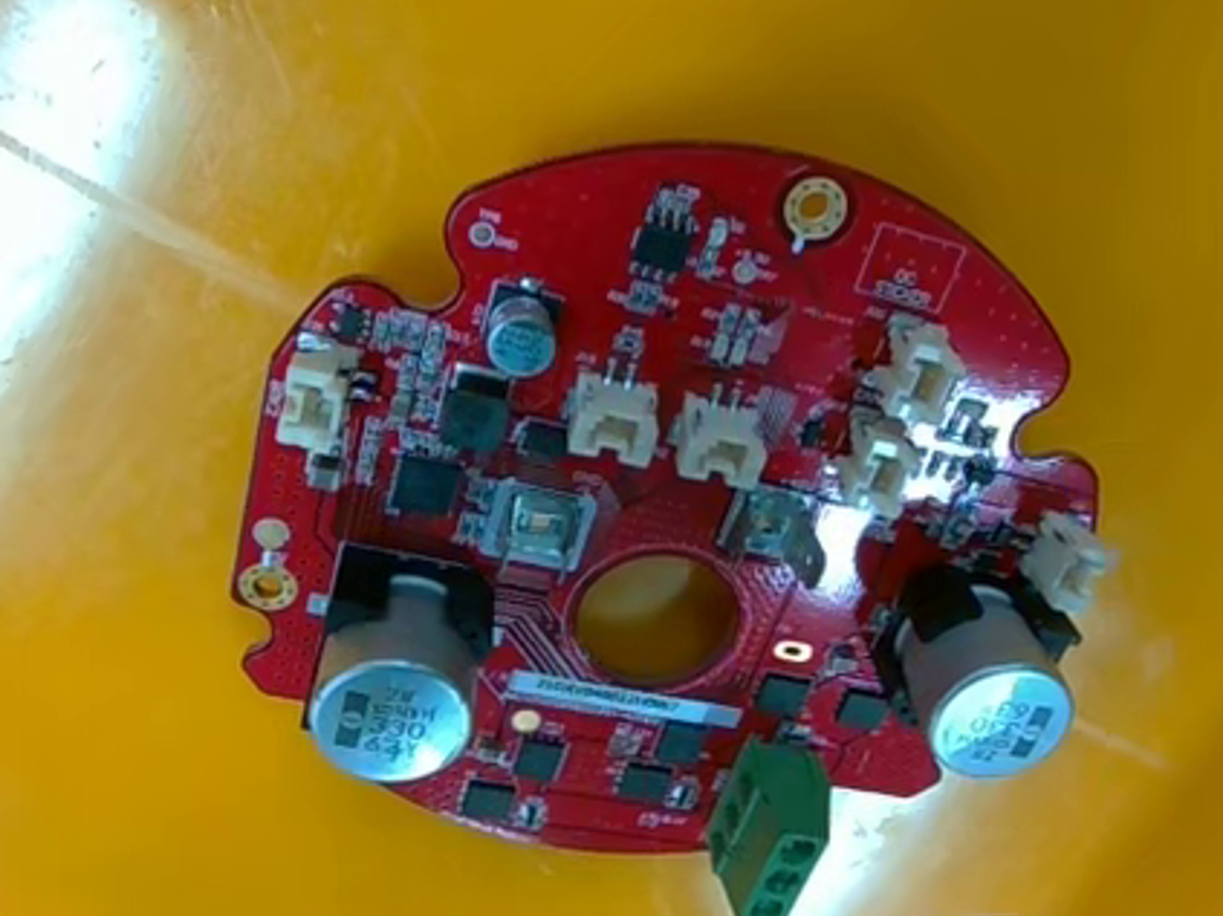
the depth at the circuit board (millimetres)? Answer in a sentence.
It's about 121 mm away.

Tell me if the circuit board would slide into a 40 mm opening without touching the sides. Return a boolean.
False

